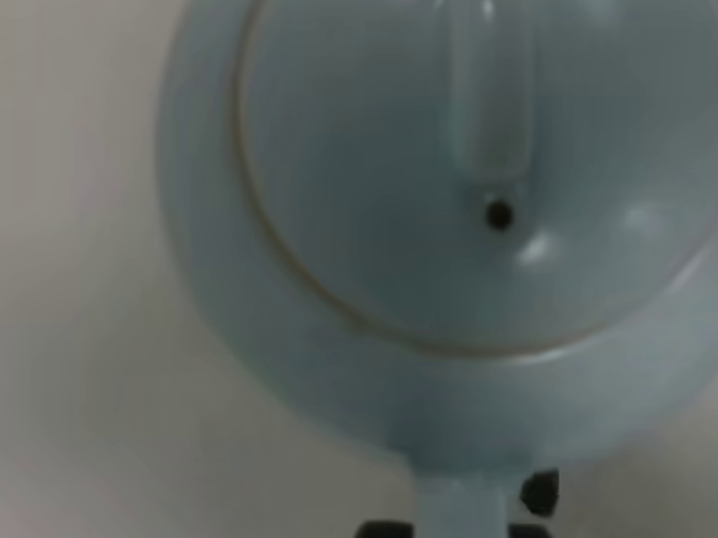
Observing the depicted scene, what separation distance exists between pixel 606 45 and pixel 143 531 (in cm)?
16.6

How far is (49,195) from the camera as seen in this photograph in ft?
0.892

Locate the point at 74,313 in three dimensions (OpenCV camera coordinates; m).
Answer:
(-0.070, 0.011, 0.275)

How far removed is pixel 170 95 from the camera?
235mm

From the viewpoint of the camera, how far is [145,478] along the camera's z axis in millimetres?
273

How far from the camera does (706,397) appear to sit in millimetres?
204

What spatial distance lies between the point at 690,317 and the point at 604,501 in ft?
0.145

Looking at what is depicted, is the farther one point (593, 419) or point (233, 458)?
point (233, 458)

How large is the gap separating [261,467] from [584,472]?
3.11 inches

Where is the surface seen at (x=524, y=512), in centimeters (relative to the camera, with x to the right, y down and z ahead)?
(3.5, 5.1, 22.6)

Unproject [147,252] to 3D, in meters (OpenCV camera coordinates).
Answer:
(-0.050, -0.004, 0.261)

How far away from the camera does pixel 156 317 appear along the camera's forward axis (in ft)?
0.863

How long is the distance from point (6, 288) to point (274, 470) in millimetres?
86

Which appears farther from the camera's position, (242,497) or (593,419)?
(242,497)

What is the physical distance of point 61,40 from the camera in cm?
26.2

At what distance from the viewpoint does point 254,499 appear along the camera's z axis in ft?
0.849

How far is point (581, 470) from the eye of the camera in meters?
0.218

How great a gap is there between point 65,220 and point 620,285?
141 mm

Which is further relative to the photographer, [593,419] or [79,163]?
[79,163]

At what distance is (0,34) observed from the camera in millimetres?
270

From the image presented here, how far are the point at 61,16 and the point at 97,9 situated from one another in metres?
0.011
